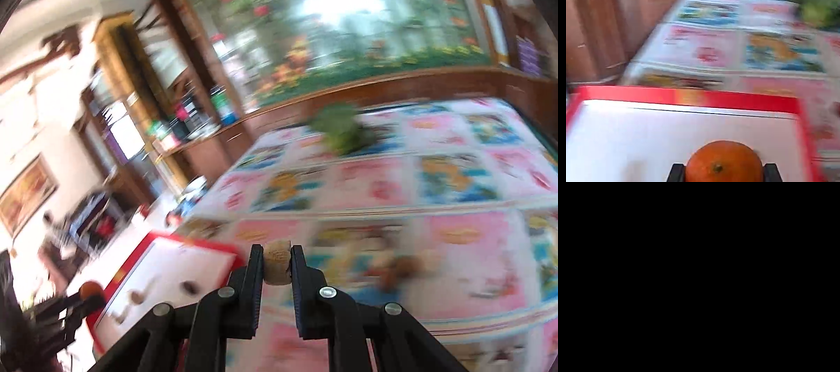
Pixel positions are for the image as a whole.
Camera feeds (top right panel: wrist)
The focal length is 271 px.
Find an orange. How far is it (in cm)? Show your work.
Position in the image: (723, 179)
Opposite edges: (686, 179), (762, 179)
Span in the image = 762 - 686 = 76 px
Real span ≈ 3.1 cm
Depth = focal length × real span / span in the image = 271 × 3.1 / 76 = 11.1 cm
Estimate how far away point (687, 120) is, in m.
0.29
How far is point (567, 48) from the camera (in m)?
1.38
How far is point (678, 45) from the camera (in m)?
0.44
